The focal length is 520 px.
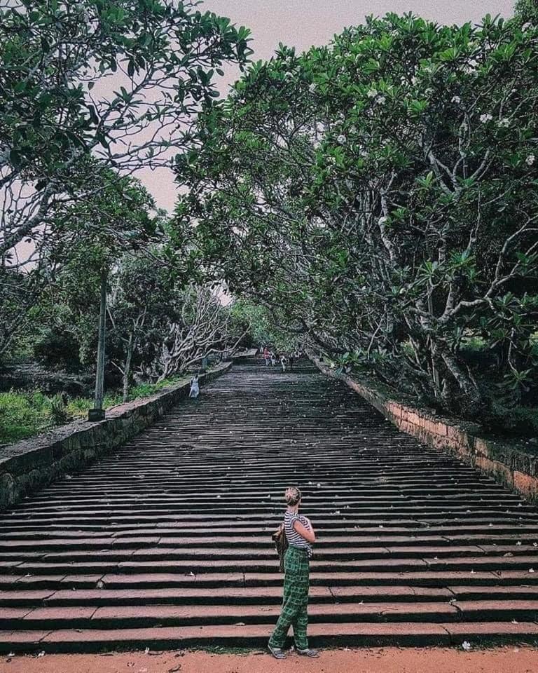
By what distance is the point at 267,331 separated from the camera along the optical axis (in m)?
31.2

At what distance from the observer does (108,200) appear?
8273mm

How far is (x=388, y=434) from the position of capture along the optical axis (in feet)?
35.8

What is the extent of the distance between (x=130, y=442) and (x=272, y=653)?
7.41 m

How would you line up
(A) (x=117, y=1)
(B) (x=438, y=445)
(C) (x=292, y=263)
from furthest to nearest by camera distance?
1. (C) (x=292, y=263)
2. (B) (x=438, y=445)
3. (A) (x=117, y=1)

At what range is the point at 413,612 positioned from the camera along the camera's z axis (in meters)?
4.04

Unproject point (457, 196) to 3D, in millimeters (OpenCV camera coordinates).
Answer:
(2677, -1989, 7449)

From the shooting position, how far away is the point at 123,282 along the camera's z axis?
18.6 metres

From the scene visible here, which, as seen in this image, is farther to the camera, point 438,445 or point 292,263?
point 292,263

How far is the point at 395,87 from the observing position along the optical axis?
25.6ft

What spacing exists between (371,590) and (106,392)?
1900 centimetres

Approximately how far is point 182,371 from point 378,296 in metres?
17.8

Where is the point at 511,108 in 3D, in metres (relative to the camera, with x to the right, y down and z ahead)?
(4.07, -3.83, 8.78)

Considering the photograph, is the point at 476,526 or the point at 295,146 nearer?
the point at 476,526

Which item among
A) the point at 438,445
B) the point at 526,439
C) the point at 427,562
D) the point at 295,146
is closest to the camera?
the point at 427,562

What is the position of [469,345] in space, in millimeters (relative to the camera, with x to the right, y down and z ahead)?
(6913, 302, 18031)

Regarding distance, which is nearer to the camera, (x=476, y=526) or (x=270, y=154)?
(x=476, y=526)

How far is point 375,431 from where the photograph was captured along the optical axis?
11203 mm

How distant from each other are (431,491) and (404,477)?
702 mm

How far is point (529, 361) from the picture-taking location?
32.6ft

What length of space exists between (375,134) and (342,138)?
53cm

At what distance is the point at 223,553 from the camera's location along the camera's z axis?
4977mm

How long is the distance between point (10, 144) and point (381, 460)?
6.84 metres
